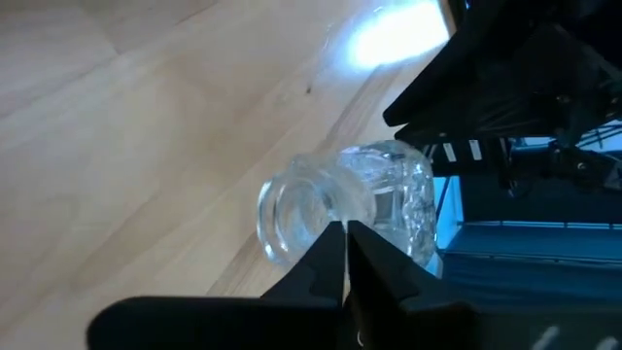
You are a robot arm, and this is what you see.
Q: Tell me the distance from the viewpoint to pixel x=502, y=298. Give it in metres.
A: 1.972 m
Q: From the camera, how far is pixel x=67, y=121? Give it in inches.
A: 4.1 in
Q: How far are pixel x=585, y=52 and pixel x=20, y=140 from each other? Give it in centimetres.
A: 19.4 cm
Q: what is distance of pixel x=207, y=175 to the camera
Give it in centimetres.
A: 14.1 cm
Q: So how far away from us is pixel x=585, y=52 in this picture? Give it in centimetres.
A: 11.5 cm
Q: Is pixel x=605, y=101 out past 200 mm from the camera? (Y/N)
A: N
